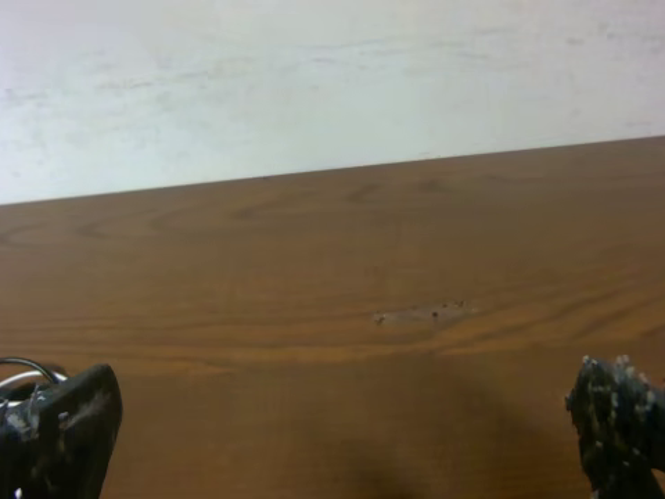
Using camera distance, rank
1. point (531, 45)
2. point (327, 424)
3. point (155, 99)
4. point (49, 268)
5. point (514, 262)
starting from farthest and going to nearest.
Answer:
point (155, 99)
point (531, 45)
point (49, 268)
point (514, 262)
point (327, 424)

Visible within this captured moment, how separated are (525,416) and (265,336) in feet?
0.633

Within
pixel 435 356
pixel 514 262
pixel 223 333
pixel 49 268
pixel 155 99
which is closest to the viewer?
pixel 435 356

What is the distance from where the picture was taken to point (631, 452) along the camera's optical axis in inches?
2.83

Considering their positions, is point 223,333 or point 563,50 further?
point 563,50

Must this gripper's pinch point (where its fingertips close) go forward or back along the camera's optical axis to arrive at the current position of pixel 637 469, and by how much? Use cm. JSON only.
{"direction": "back", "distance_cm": 2.4}

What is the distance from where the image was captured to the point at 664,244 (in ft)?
1.258

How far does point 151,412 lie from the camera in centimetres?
30.6

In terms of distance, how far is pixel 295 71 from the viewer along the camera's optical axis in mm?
550

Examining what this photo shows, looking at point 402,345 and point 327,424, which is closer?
point 327,424

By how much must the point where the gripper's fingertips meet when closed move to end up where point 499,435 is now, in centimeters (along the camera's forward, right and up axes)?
(16.3, 9.6, -7.3)

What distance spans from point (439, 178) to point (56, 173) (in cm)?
52.2

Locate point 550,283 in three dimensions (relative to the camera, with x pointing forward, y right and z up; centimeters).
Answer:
(36.2, 17.7, -2.8)

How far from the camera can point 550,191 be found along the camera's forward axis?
485mm

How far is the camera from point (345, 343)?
0.336 metres

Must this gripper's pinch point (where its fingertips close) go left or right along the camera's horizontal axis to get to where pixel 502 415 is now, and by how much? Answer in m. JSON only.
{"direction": "right", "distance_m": 0.102}

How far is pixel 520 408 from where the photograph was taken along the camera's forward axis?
27.1 centimetres

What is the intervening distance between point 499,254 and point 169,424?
300 millimetres

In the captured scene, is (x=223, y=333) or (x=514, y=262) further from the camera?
(x=514, y=262)

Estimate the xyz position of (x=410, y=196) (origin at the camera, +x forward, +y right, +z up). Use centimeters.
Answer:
(52.0, 9.1, 6.2)

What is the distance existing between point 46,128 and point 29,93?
0.045m

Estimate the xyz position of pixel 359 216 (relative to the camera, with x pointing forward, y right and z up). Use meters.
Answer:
(0.494, 0.030, 0.036)

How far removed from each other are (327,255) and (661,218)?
318 millimetres

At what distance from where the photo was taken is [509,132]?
0.585 m

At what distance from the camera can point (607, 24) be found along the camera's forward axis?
20.24 inches

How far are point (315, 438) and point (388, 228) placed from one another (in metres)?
0.247

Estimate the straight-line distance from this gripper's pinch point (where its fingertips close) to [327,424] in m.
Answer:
0.199
